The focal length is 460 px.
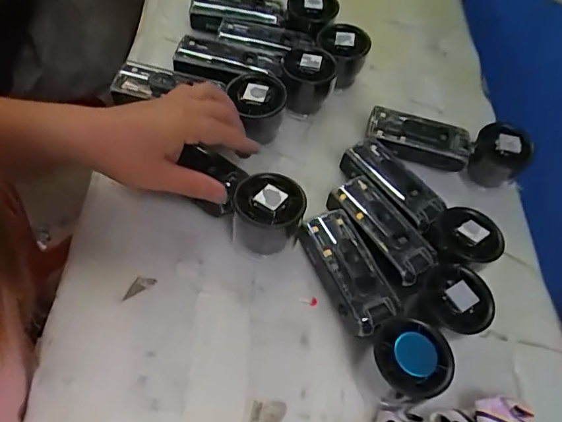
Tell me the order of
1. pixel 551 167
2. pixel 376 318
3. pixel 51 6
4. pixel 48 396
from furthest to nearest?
pixel 551 167 → pixel 51 6 → pixel 376 318 → pixel 48 396

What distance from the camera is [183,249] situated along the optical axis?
0.399 m

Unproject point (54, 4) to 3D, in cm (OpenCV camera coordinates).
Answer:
(-34.5, -31.5, 70.7)

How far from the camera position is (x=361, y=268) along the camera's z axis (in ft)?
1.258

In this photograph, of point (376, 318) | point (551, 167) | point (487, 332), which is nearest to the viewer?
point (376, 318)

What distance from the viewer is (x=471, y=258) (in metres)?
0.395

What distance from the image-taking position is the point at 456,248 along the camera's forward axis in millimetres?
402

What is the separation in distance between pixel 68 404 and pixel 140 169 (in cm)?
17.4

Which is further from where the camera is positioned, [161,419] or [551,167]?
[551,167]

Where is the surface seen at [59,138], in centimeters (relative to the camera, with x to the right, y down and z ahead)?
(-17.4, -5.7, 36.5)

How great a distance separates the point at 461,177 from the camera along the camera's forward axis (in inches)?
20.30

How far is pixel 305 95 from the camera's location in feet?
1.609

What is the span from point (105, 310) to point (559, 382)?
39.2 centimetres

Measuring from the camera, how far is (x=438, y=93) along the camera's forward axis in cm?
64.0

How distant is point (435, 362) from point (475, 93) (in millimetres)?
446

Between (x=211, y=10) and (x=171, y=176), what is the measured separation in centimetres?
26.4

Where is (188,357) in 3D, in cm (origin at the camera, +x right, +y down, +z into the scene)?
(-7.0, 11.2, 35.6)

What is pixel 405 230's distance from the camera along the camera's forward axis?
1.361 ft

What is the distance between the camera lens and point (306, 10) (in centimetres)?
54.1

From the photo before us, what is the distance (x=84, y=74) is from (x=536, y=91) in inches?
31.66

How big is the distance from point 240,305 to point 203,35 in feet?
1.007

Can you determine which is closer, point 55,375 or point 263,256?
point 55,375

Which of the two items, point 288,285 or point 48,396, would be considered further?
point 288,285
